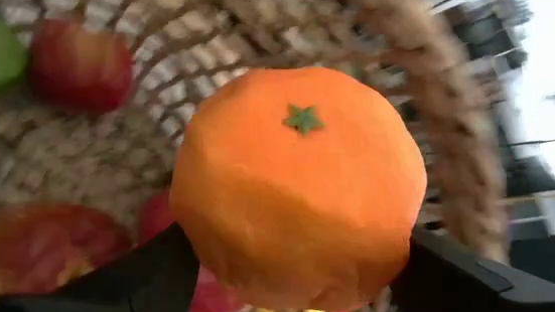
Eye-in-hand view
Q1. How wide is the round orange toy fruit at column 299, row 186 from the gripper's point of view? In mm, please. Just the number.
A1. 62

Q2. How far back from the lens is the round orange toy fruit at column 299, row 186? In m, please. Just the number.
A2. 0.075

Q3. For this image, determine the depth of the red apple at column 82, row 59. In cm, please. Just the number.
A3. 18.9

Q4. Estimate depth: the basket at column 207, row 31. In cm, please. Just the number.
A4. 20.5

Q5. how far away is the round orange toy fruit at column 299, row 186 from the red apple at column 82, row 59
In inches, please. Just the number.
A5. 6.9

